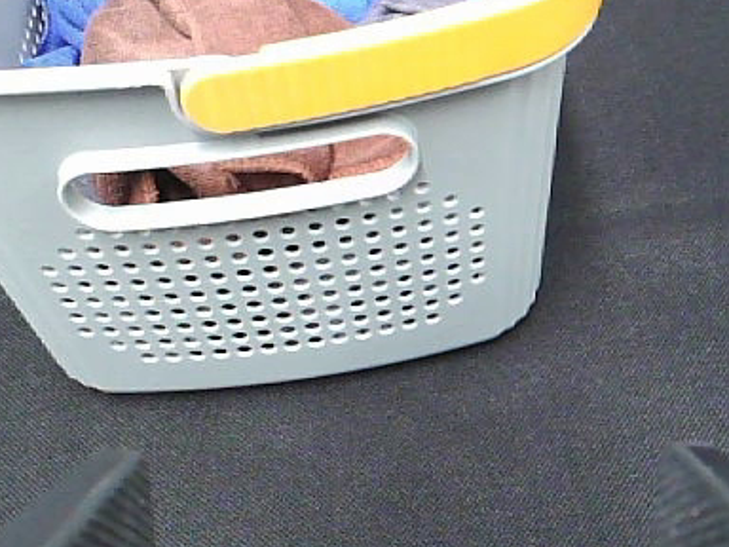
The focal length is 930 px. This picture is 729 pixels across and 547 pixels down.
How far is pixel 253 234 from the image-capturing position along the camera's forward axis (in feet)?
1.113

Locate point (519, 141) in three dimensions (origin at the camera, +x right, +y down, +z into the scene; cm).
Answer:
(5.5, -4.7, 32.8)

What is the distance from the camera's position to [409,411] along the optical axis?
41.0 centimetres

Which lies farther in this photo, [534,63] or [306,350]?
[306,350]

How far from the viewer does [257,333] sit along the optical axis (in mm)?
389

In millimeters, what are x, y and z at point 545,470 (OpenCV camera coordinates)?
(75, 81, 385)

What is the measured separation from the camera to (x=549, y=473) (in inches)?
15.11

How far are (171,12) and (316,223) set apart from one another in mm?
170

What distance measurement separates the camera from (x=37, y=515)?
99mm

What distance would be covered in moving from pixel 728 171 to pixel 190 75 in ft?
1.049

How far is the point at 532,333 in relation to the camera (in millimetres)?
430

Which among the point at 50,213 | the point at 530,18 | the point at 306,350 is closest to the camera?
the point at 530,18

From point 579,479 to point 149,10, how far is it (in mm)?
291

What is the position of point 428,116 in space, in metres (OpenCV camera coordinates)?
(0.021, -0.051, 0.304)

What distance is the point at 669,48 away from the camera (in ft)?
1.806

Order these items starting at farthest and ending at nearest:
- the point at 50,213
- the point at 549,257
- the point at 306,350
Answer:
the point at 549,257
the point at 306,350
the point at 50,213

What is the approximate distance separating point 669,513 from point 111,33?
388 mm

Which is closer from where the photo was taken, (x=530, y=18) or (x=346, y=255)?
(x=530, y=18)

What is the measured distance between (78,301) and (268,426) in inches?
3.96

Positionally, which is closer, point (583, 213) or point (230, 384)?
point (230, 384)

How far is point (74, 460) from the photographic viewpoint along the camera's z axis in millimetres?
413

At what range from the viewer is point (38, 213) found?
320mm

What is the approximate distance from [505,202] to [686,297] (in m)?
0.132
